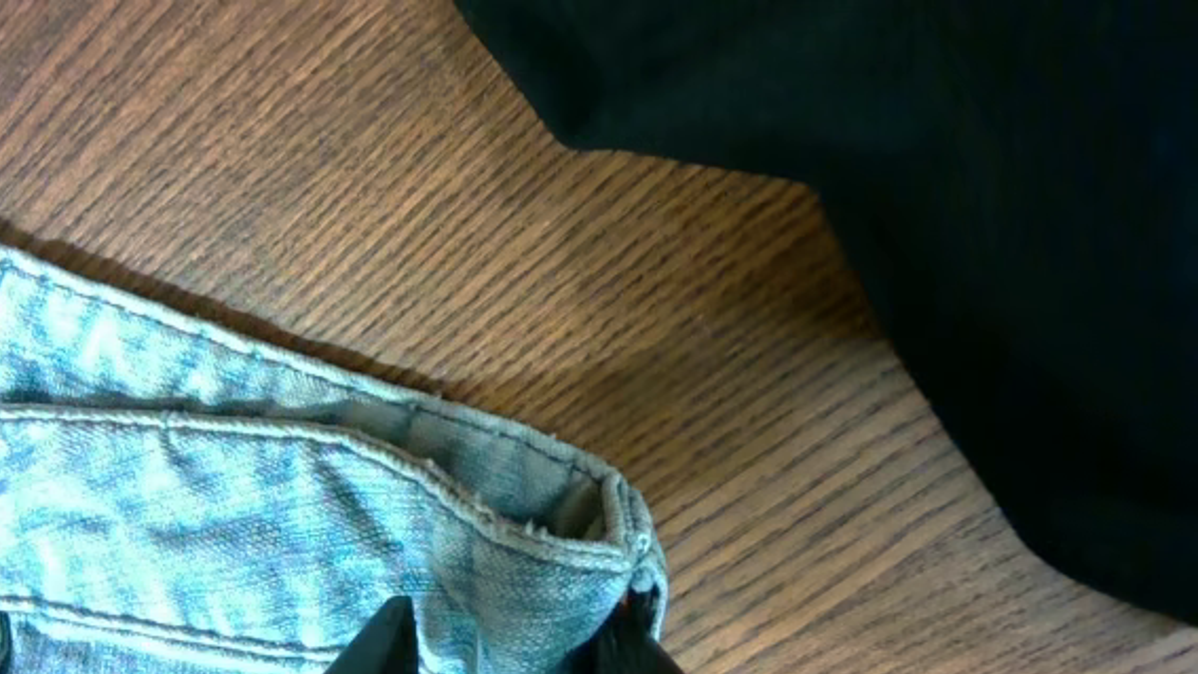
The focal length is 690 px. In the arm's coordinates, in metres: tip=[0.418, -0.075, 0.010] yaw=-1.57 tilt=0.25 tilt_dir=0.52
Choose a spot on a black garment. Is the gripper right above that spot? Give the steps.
Black garment: pixel (979, 119)
Where the gripper would land: (513, 629)
Gap right in the image ≈ 0.055 m
Gap up in the image ≈ 0.067 m
Image right, in the arm's axes = (cos(yaw), sin(yaw)) = (cos(-1.57), sin(-1.57)) = (0.001, -1.000)
Image up, in the arm's axes = (-sin(yaw), cos(yaw)) = (1.000, 0.001)
Move = gap right × image right + gap up × image up = 0.055 × (0.001, -1.000) + 0.067 × (1.000, 0.001) = (0.067, -0.055) m
Goal = tip + move = (0.418, -0.075) + (0.067, -0.055) = (0.485, -0.130) m
Length of the move = √(0.067² + (-0.055)²) = 0.087 m
Lined up (within 0.02 m)? 0.087 ≥ 0.02, so no
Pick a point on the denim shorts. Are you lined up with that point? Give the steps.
Denim shorts: pixel (163, 499)
Where the gripper would land: (513, 629)
Gap right in the image ≈ -0.062 m
Gap up in the image ≈ 0.009 m
Image right, in the arm's axes = (cos(yaw), sin(yaw)) = (cos(-1.57), sin(-1.57)) = (0.001, -1.000)
Image up, in the arm's axes = (-sin(yaw), cos(yaw)) = (1.000, 0.001)
Move = gap right × image right + gap up × image up = -0.062 × (0.001, -1.000) + 0.009 × (1.000, 0.001) = (0.009, 0.062) m
Goal = tip + move = (0.418, -0.075) + (0.009, 0.062) = (0.427, -0.013) m
Length of the move = √(0.009² + 0.062²) = 0.063 m
Lined up (within 0.02 m)? 0.063 ≥ 0.02, so no
